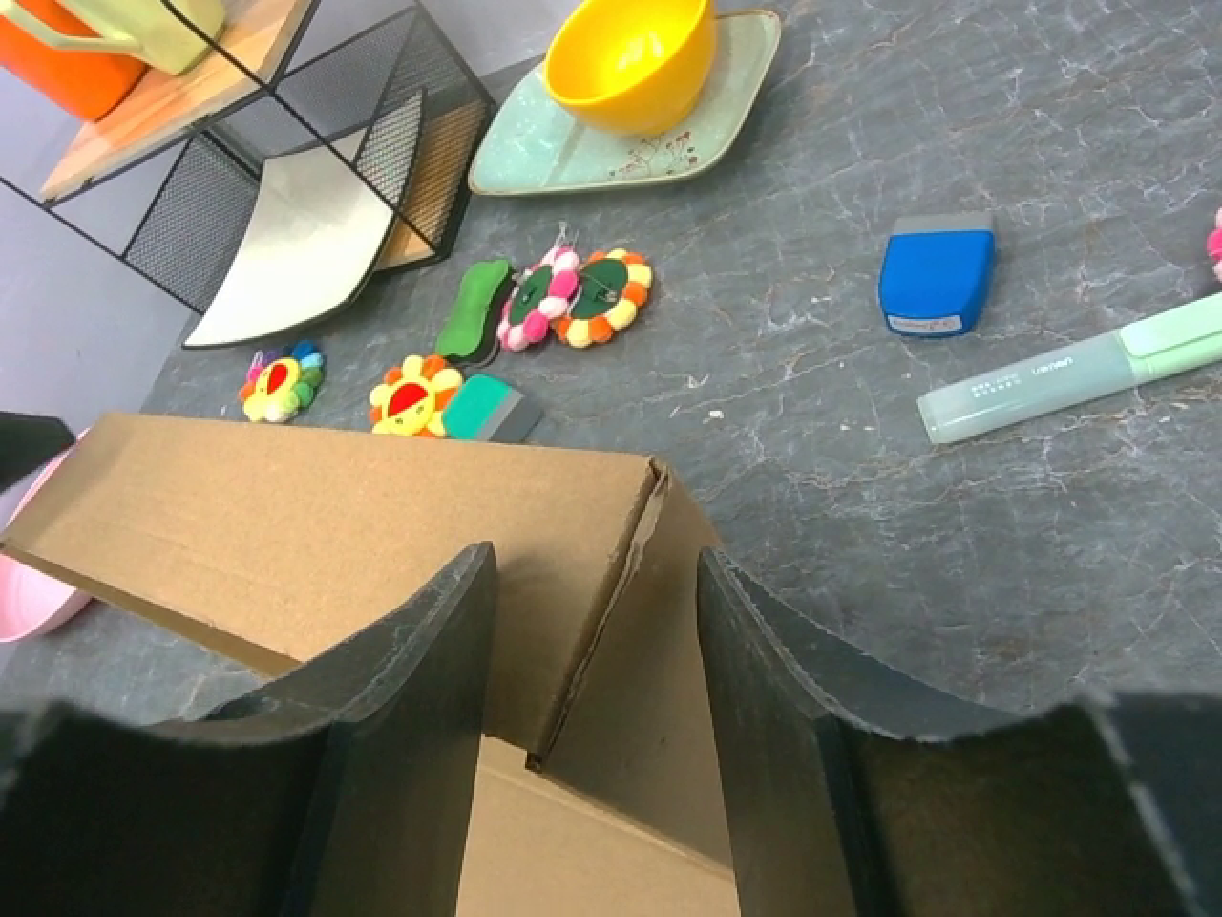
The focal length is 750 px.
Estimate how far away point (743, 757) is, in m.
0.101
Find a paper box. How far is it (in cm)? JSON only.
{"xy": [256, 539], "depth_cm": 19.5}
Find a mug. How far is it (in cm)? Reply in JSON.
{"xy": [142, 29], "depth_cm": 47.2}
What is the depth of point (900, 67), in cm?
40.6
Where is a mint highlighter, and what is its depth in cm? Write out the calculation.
Location: (1173, 342)
Opposite edges: (1068, 347), (1086, 400)
Apparent size = √((1086 - 1068)² + (400 - 347)²) = 56 px
Real size ≈ 2.1 cm
Depth = focal length × real size / apparent size = 750 × 2.1 / 56 = 28.1 cm
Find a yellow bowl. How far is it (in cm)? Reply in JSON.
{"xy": [596, 62], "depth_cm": 47.7}
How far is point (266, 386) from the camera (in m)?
0.559
